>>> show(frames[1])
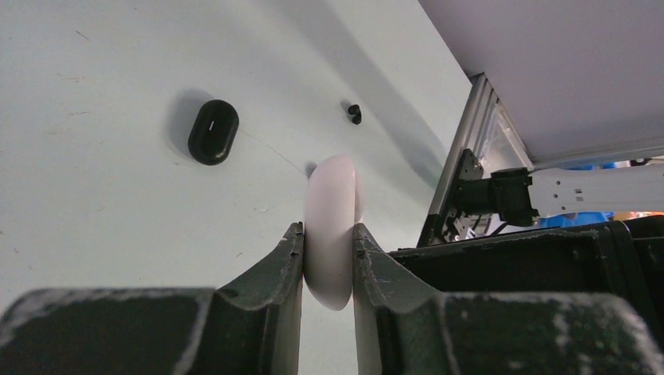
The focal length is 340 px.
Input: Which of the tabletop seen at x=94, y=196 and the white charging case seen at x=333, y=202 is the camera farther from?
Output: the tabletop
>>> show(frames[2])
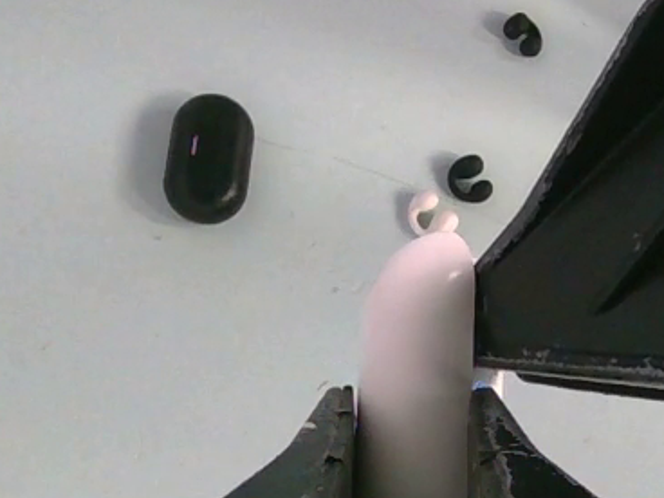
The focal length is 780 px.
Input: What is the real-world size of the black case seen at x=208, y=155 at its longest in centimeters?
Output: 6.5 cm
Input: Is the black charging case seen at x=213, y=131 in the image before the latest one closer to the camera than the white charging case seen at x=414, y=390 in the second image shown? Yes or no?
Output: no
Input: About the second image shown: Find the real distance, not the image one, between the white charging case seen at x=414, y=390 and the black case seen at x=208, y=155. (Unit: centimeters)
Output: 27.3 cm
